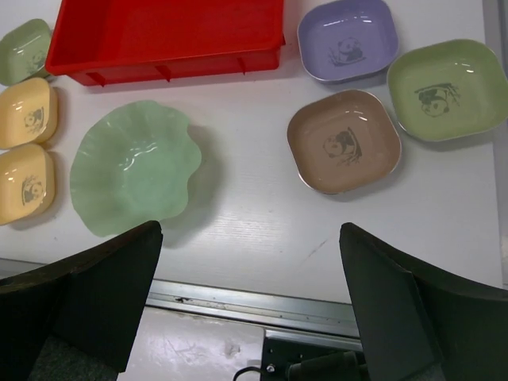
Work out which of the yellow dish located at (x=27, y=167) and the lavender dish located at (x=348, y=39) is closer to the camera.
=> The lavender dish
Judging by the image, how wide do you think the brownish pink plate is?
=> 145 mm
